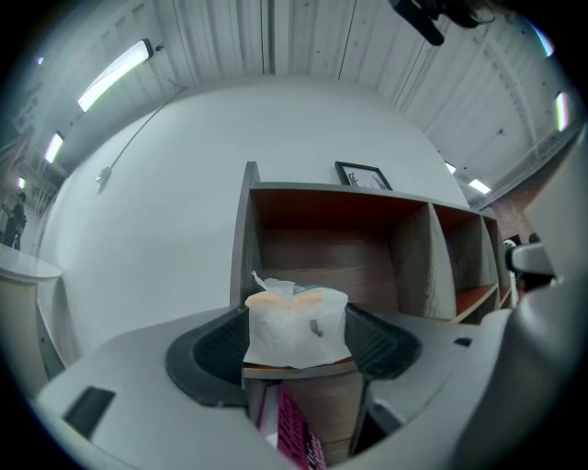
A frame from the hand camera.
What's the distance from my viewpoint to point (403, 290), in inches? 9.7
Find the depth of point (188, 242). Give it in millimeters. 277
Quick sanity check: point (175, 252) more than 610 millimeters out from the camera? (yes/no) No.
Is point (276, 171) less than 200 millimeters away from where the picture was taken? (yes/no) No.
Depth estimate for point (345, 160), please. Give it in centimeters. 40.4
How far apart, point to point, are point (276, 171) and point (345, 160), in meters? 0.231
